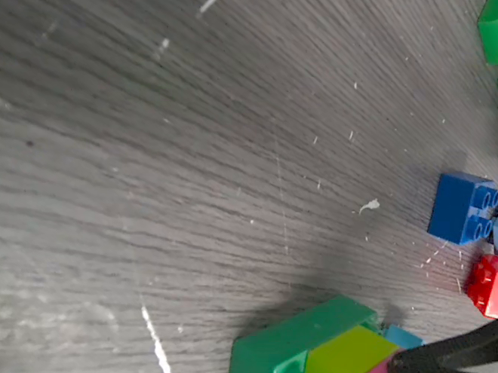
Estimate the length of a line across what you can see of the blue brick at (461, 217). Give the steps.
Physical size ≈ 3.4 cm
Edge pixels: (455, 244), (472, 176)
Size in the image = √((472 - 455)² + (244 - 176)²) = 70 px
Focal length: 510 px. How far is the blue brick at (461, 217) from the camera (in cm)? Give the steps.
Distance from the camera = focal length · physical size / size in the image = 510 · 3.4 / 70 = 24.8 cm
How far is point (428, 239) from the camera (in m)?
0.277
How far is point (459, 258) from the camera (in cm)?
32.9
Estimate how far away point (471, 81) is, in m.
0.261
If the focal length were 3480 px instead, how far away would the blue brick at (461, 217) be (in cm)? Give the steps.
Distance from the camera = focal length · physical size / size in the image = 3480 · 3.4 / 70 = 169.0 cm
